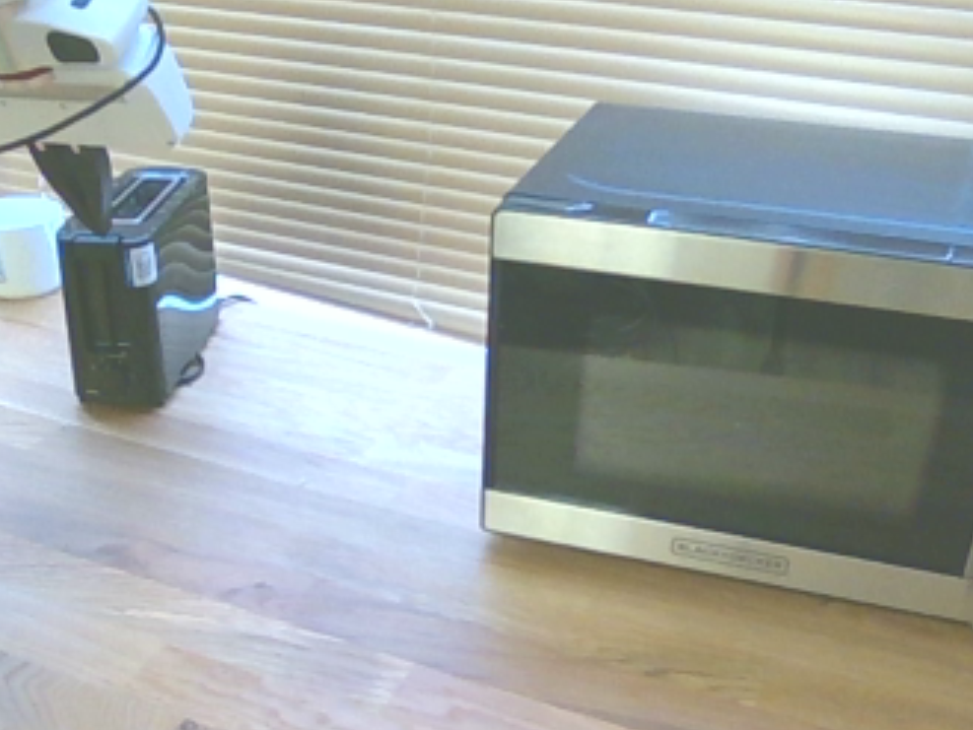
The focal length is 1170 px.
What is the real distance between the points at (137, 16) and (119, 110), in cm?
6.8
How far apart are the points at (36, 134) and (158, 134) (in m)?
0.095
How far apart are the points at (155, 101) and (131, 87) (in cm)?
1.7
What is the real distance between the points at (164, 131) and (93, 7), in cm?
9.0
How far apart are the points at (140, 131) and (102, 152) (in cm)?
6.7
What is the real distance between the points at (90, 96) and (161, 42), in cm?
6.0
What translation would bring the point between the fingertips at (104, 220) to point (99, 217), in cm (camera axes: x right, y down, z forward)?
0.1, 0.2, -1.9
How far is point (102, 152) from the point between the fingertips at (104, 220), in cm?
7.1
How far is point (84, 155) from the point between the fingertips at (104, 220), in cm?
7.7
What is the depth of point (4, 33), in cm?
71.5
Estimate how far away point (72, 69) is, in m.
0.743
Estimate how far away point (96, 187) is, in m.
0.855
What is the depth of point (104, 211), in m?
0.875
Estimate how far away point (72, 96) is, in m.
0.777
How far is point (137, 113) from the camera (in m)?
0.777
